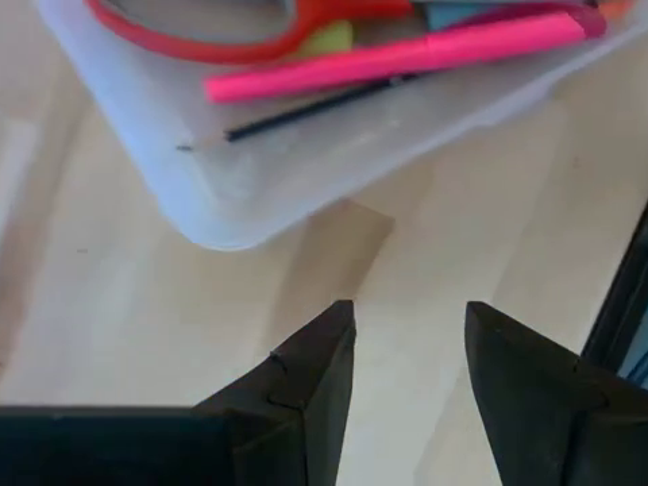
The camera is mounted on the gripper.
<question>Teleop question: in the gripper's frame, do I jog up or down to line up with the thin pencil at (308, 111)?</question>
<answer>Up</answer>
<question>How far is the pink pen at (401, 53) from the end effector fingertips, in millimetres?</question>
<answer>Around 84 millimetres</answer>
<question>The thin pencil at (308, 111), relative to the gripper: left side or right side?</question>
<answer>Left</answer>
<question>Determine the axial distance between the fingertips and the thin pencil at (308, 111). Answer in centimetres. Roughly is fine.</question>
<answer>Around 7 centimetres</answer>
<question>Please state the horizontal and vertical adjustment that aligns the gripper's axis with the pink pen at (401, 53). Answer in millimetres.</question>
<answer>Left 3 millimetres and up 66 millimetres</answer>
